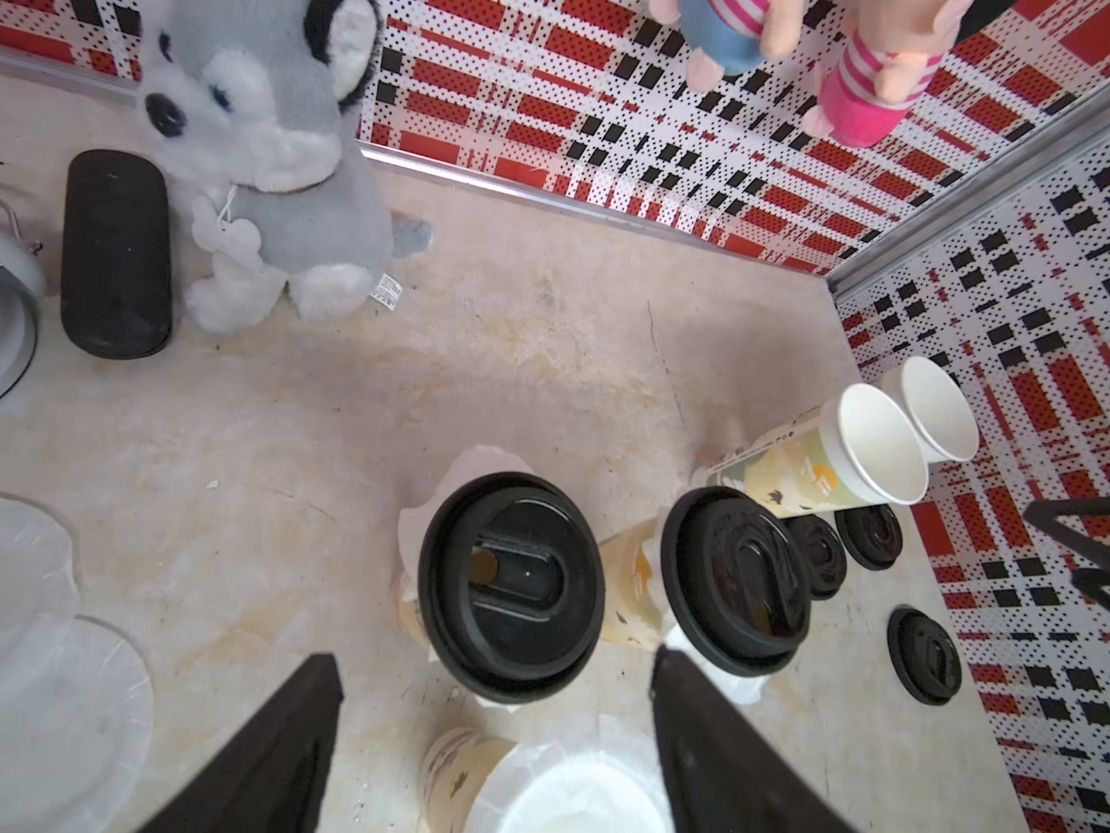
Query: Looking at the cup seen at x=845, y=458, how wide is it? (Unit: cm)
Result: 7.5
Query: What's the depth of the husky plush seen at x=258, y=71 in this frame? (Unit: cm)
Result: 22.9
